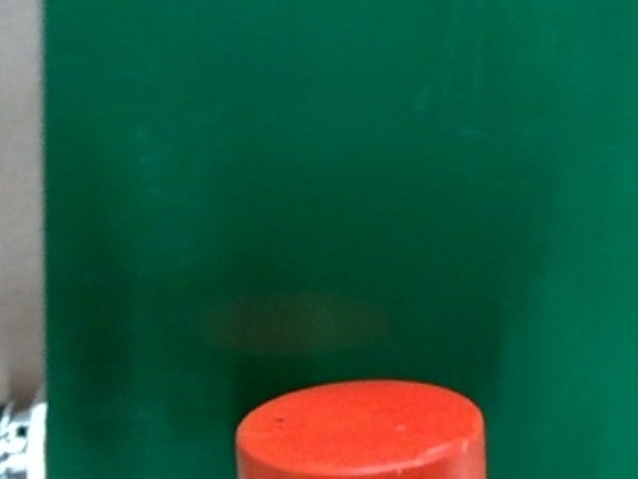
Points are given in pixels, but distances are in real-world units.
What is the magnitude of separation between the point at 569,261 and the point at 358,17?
75 mm

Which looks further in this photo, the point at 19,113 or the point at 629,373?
the point at 19,113

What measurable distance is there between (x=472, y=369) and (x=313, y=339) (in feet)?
0.129

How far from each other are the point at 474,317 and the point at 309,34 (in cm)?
7.3

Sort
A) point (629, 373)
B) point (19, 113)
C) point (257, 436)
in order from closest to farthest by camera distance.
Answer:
1. point (257, 436)
2. point (629, 373)
3. point (19, 113)

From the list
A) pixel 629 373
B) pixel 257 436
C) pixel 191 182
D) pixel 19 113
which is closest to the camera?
pixel 257 436

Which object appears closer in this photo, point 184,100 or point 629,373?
point 184,100

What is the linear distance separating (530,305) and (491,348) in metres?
0.014

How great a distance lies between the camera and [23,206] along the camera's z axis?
0.701 ft

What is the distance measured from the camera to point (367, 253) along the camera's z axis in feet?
0.521

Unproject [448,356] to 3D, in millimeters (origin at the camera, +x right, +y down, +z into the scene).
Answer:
(30, 27, 167)

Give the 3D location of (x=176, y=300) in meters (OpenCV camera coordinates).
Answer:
(-0.029, 0.012, 0.154)

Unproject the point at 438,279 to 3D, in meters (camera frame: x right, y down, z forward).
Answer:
(0.027, 0.009, 0.163)

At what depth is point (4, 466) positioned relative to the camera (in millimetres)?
187

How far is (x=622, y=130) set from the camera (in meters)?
0.165

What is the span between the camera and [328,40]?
0.149m

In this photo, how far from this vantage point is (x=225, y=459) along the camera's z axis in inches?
6.42

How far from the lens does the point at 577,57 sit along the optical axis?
159mm

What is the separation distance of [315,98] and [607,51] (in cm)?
6.9

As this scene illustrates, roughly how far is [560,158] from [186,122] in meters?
0.083

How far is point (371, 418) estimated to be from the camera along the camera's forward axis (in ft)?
0.432

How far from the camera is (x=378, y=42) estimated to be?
0.496 ft

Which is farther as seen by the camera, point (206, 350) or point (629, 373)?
point (629, 373)
